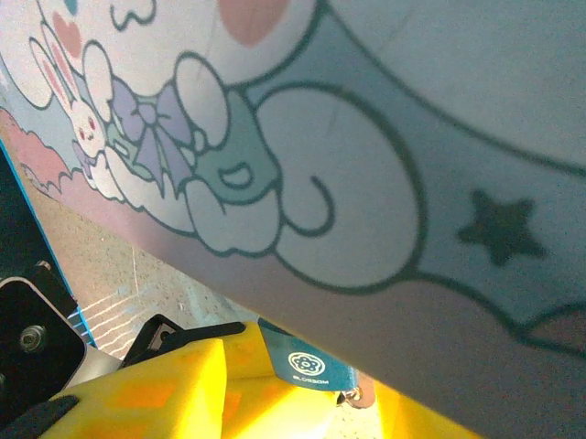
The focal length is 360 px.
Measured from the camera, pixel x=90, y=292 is 0.434 m away.
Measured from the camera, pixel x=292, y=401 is 0.105 m away.
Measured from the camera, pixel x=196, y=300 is 0.241 m away.
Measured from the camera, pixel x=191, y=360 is 0.077 m away.
